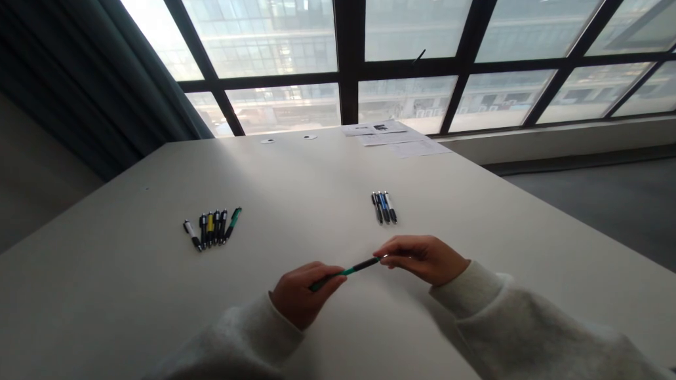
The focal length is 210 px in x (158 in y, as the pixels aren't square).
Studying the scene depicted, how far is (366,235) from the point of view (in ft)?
1.376

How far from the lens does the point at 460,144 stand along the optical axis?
1.584 metres

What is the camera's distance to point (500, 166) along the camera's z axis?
1758 millimetres

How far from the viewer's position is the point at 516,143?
1605 mm

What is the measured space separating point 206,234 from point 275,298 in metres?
0.302

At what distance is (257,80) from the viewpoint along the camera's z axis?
1.231 m

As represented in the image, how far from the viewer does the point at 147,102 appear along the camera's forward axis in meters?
1.109

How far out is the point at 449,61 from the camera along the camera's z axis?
4.582 ft

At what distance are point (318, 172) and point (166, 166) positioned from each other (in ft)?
1.999

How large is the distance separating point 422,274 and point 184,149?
3.756 feet

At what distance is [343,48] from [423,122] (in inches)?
36.68

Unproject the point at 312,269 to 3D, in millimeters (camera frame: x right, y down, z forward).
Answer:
(-36, 150, 290)

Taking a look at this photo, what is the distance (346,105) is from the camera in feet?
4.575

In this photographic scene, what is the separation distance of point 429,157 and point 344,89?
0.961 m

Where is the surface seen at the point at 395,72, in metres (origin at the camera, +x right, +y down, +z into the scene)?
(0.381, -1.040, 1.369)

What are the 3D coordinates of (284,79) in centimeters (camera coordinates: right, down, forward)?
(-32.2, -88.3, 125.6)

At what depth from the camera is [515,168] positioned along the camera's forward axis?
1754mm
